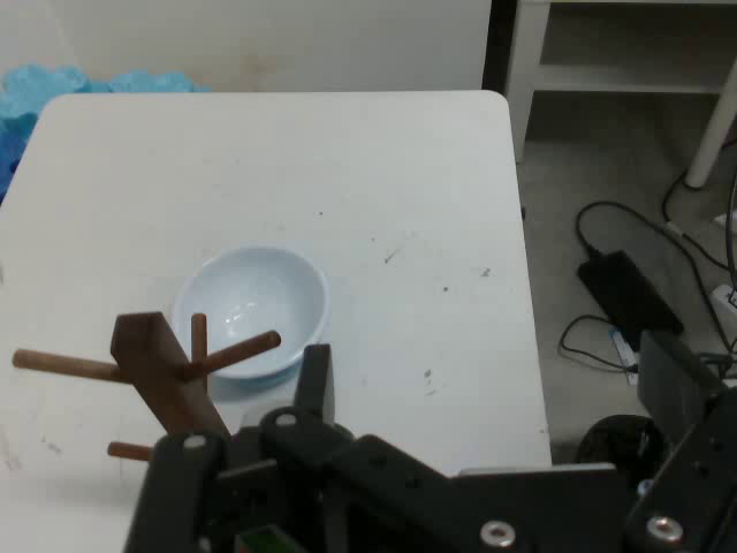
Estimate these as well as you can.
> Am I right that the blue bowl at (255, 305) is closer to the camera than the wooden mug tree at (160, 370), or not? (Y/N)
N
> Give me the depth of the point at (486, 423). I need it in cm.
approx. 64.2 centimetres
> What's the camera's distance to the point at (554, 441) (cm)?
approx. 122.4 centimetres
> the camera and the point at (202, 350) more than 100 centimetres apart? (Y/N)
N
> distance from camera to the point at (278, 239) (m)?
approx. 0.775 metres
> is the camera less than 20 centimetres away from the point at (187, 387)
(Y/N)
N
